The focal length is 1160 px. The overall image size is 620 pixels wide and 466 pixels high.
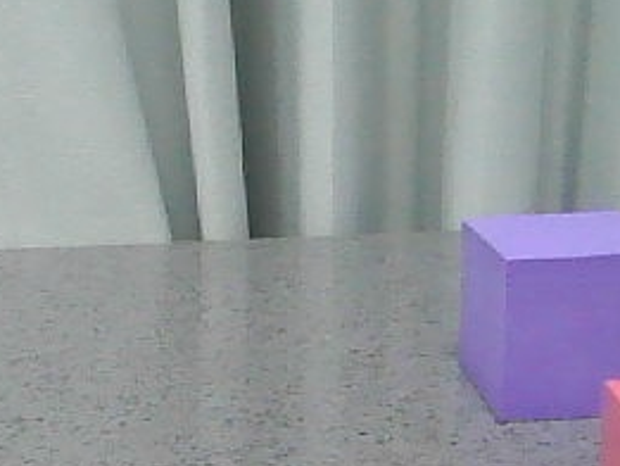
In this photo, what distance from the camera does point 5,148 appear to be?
638 mm

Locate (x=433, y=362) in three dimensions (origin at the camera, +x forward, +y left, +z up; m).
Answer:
(0.466, -0.049, -0.052)

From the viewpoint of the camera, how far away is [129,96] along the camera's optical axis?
638 millimetres

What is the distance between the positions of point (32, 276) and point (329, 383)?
0.217m

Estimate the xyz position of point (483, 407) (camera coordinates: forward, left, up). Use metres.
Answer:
(0.420, -0.062, -0.063)

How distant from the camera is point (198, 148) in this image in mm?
645

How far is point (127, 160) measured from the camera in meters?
0.646

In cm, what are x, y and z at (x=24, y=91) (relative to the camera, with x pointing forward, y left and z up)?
(63.0, 15.4, 7.6)

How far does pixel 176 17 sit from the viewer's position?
2.095 ft

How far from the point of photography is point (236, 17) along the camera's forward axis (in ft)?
2.117

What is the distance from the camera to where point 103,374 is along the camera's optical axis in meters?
0.462

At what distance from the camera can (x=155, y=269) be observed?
60.8 centimetres

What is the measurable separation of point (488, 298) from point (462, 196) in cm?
26.2

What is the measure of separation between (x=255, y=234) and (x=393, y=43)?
0.133 metres

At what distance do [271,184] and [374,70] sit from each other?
86mm

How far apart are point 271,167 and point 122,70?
0.331 feet

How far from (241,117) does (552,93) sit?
180 millimetres

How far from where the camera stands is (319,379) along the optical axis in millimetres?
451
